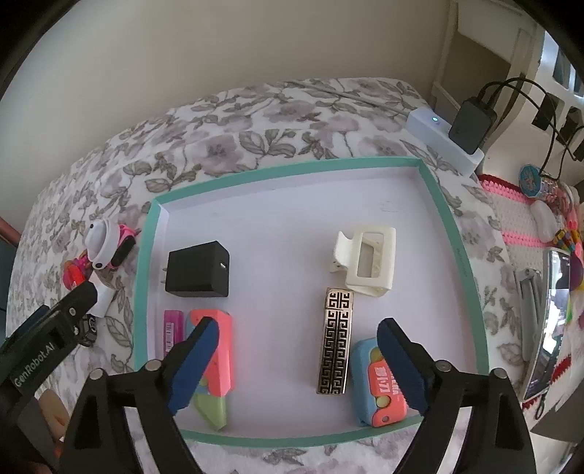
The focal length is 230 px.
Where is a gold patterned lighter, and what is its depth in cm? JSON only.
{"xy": [336, 343], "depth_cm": 15.0}
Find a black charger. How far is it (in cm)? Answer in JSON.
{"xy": [199, 270], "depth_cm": 16.5}
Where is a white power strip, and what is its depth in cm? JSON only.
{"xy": [438, 135], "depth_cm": 21.4}
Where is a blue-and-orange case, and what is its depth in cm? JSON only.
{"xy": [380, 390], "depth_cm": 12.9}
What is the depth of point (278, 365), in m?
0.162
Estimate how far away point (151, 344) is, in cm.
16.6
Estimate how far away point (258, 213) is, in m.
0.213
